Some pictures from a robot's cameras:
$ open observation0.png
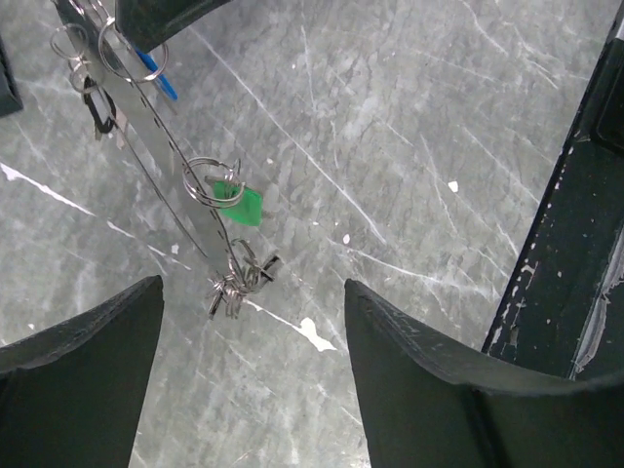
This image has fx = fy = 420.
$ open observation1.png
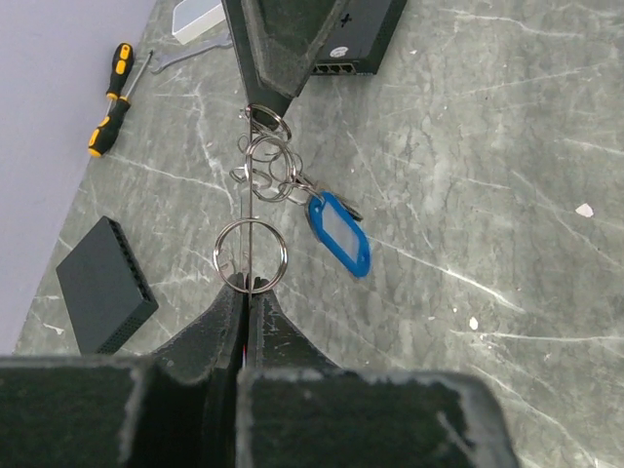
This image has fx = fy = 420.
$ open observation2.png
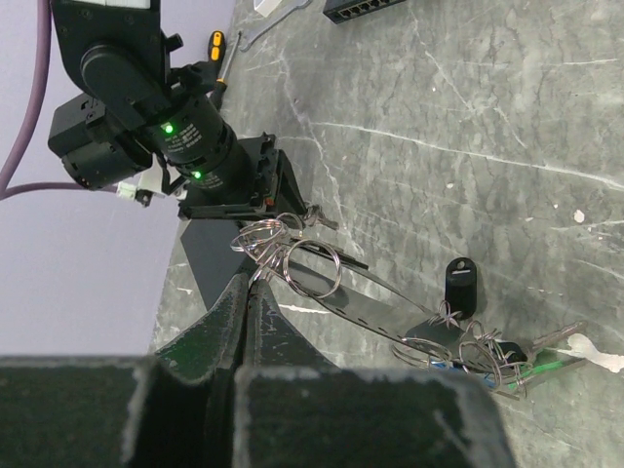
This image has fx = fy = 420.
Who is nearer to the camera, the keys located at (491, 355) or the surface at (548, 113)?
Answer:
That's the keys located at (491, 355).
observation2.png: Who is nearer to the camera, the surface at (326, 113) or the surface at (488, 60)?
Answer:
The surface at (488, 60) is in front.
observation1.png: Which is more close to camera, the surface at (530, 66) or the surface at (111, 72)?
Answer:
The surface at (530, 66) sits closer.
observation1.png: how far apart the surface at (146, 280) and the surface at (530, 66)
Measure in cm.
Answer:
Just about 43.0 cm.
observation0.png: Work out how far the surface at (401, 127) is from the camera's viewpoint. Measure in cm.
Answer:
It's 39.0 cm away.
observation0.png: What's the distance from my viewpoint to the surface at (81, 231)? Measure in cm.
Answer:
About 33.6 cm from the camera.
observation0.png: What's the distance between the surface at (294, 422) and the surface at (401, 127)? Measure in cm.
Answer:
roughly 26.7 cm
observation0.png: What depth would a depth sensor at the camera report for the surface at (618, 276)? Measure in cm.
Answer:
I'd estimate 36.8 cm.
